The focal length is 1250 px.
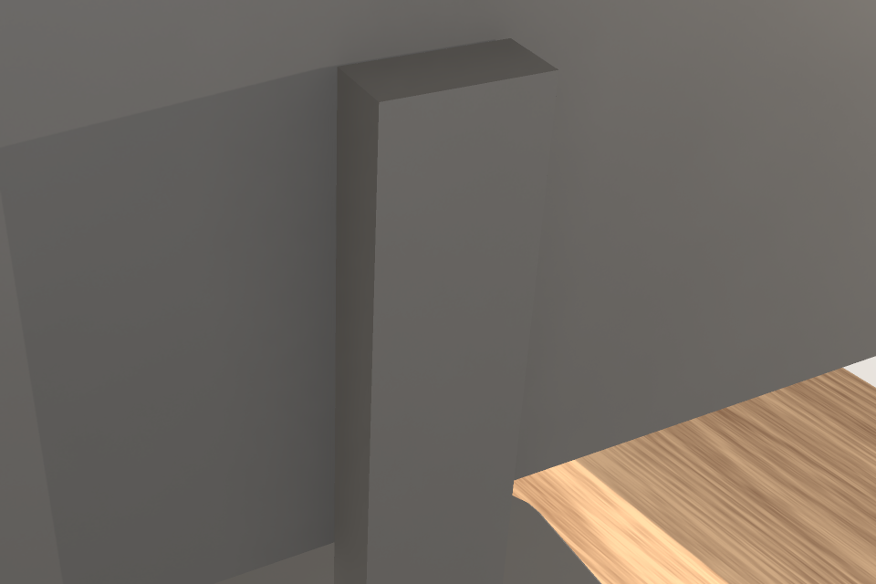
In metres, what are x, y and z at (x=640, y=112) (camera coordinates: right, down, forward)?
(0.065, -0.058, 0.401)

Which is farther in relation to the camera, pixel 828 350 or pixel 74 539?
pixel 828 350

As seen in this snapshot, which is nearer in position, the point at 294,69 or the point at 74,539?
the point at 294,69

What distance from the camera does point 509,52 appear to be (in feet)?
1.15

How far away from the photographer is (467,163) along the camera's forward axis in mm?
341

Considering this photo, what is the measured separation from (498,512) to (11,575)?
0.16 meters

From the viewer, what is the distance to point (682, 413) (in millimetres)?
495

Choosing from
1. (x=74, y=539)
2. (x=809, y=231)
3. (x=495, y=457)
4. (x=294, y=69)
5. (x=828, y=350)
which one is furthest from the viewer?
(x=828, y=350)

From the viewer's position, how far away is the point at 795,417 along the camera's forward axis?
2.208 feet

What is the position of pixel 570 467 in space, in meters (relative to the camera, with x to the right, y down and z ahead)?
(0.067, 0.089, 0.629)

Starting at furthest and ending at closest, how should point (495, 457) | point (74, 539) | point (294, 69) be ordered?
1. point (495, 457)
2. point (74, 539)
3. point (294, 69)

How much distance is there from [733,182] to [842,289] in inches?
3.83

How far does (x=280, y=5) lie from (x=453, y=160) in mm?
61

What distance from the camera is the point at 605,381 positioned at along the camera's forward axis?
46.1 centimetres

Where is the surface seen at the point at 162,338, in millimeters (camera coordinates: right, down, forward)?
(-78, 13, 353)

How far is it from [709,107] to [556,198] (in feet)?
0.20

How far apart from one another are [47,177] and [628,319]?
22.0 centimetres

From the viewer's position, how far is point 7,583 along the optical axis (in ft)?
1.22

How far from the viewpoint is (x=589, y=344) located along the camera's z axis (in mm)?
446

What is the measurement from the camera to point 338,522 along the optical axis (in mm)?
421

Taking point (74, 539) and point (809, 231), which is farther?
point (809, 231)

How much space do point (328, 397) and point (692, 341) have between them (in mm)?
154

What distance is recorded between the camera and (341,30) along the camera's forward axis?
332mm
